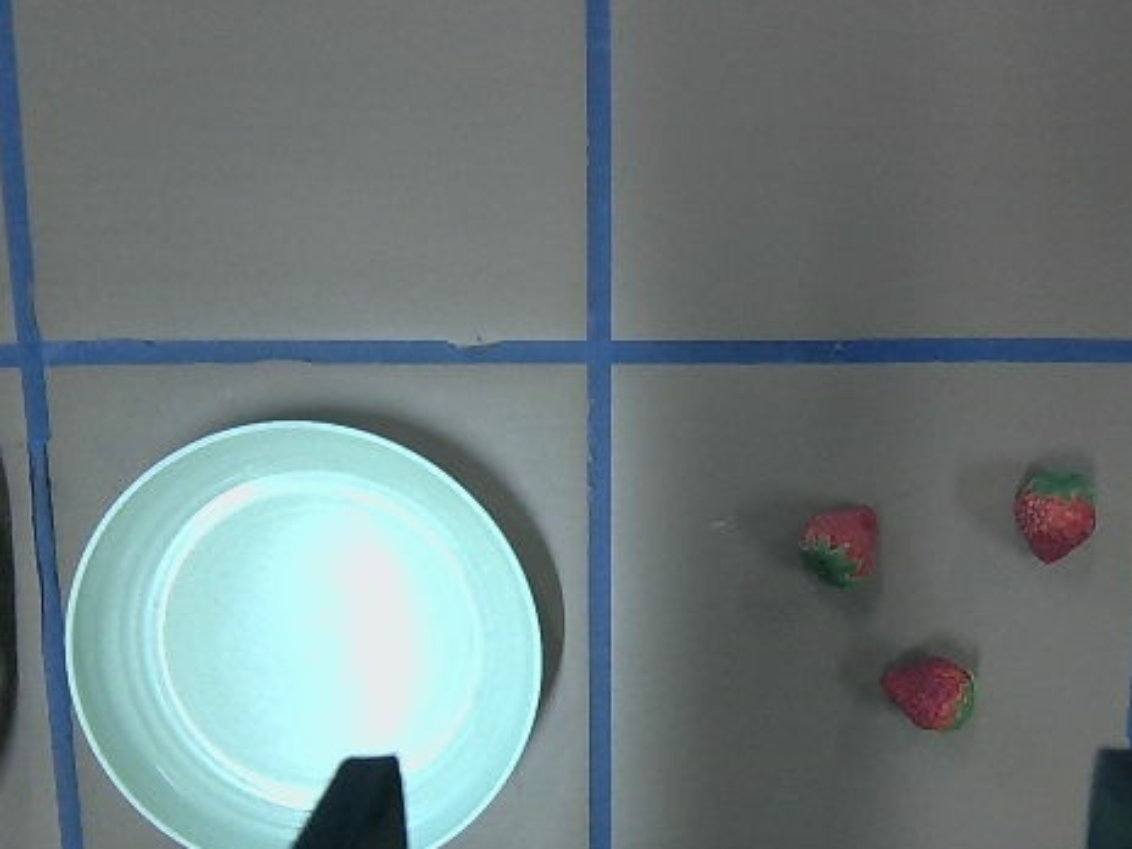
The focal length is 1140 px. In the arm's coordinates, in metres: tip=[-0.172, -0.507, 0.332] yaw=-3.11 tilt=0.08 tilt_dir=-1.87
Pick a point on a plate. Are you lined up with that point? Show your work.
Plate: pixel (293, 599)
Spot straight below the gripper: (689, 498)
Error right in the image ≈ -0.169 m
Error up in the image ≈ -0.040 m
Image right, in the arm's axes = (cos(yaw), sin(yaw)) = (cos(-3.11), sin(-3.11)) = (-1.000, -0.032)
Image up, in the arm's axes = (-sin(yaw), cos(yaw)) = (0.032, -1.000)
Move = error right * image right + error up * image up = -0.169 * (-1.000, -0.032) + (-0.040) * (0.032, -1.000) = (0.168, 0.045) m
Goal = tip + move = (-0.172, -0.507) + (0.168, 0.045) = (-0.004, -0.462) m
Distance to move = sqrt(0.168^2 + 0.045^2) = 0.174 m
Lined up (within 0.02 m)? 0.174 >= 0.02, so no
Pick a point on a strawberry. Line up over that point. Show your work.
Strawberry: pixel (1057, 504)
Spot straight below the gripper: (689, 498)
Error right in the image ≈ 0.147 m
Error up in the image ≈ -0.002 m
Image right, in the arm's axes = (cos(yaw), sin(yaw)) = (cos(-3.11), sin(-3.11)) = (-1.000, -0.032)
Image up, in the arm's axes = (-sin(yaw), cos(yaw)) = (0.032, -1.000)
Move = error right * image right + error up * image up = 0.147 * (-1.000, -0.032) + (-0.002) * (0.032, -1.000) = (-0.147, -0.003) m
Goal = tip + move = (-0.172, -0.507) + (-0.147, -0.003) = (-0.319, -0.510) m
Distance to move = sqrt((-0.147)^2 + (-0.003)^2) = 0.147 m
Lined up before moving (within 0.02 m)? 0.147 >= 0.02, so no
